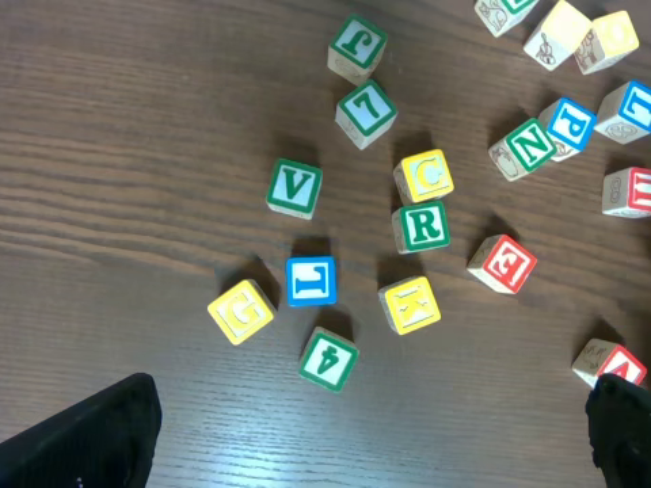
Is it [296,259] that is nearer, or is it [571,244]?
[296,259]

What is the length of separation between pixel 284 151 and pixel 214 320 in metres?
0.126

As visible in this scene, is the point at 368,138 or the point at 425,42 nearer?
the point at 368,138

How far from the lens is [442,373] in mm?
307

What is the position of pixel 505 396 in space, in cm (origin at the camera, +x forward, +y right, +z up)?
(30.7, 13.1, -11.1)

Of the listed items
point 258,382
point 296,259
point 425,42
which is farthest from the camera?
point 425,42

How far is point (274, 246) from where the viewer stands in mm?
311

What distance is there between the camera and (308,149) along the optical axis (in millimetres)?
317

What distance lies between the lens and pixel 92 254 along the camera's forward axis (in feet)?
1.010

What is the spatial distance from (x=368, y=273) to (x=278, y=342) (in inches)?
3.06

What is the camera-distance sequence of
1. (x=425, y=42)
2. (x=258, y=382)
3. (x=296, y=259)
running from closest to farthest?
1. (x=296, y=259)
2. (x=258, y=382)
3. (x=425, y=42)

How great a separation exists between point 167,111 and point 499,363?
11.65 inches

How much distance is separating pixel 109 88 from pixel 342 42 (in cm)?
16.3

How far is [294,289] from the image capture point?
27.9 centimetres

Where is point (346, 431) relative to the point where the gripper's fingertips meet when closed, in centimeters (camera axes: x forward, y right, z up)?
(20.8, 0.6, -9.6)

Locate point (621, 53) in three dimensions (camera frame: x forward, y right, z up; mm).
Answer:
(297, 215, 138)

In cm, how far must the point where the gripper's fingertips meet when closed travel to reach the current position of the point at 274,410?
22.6

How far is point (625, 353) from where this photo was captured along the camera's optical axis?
28.2 centimetres

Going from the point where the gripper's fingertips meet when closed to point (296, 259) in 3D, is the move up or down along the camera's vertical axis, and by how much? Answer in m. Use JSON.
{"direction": "up", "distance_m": 0.024}

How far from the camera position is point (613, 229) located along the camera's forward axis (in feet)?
1.044

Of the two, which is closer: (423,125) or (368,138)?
(368,138)

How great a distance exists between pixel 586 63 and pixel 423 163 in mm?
163

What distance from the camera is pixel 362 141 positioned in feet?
0.981

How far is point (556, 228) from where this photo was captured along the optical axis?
1.041ft

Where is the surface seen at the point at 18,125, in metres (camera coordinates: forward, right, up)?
(0.313, -0.203, 0.079)

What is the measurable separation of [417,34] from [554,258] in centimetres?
19.8

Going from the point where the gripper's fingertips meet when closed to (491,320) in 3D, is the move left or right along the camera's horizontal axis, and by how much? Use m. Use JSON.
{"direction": "right", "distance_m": 0.113}
